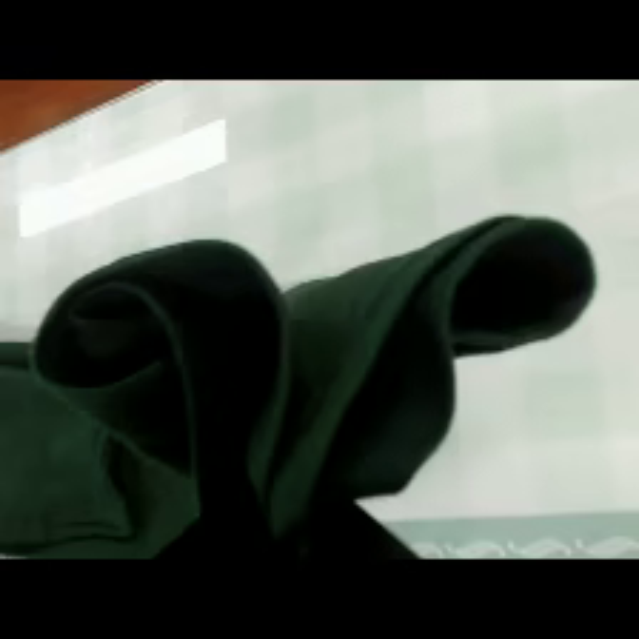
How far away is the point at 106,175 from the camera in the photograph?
0.56 meters

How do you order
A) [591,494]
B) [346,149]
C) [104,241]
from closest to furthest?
[591,494]
[346,149]
[104,241]

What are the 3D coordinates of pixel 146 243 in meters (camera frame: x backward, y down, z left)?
(-0.523, -0.091, 0.104)

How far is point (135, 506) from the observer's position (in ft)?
1.54

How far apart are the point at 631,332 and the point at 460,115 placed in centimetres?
16.8

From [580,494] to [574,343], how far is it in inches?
3.18

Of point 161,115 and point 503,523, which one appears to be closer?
point 503,523

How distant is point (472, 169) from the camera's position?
0.40 m

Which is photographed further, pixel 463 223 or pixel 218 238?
pixel 218 238

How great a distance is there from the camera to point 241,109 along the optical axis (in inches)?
19.63

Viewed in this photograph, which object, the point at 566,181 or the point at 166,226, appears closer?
the point at 566,181

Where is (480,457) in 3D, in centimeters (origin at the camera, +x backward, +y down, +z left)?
(-37.2, 5.7, -11.6)

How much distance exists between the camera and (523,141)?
38.7cm

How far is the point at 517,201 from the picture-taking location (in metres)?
0.38

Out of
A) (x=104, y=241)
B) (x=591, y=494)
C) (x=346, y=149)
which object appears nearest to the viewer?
(x=591, y=494)

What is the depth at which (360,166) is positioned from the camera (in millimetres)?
439

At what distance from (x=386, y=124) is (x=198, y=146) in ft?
0.51

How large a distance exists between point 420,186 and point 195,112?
20.7 cm

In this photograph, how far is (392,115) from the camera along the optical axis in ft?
1.42

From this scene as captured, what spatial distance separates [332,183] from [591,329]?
0.632 feet

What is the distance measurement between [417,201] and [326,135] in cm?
8.8

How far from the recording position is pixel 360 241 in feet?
1.41

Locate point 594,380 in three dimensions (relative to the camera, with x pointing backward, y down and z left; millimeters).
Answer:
(-349, 13, -169)
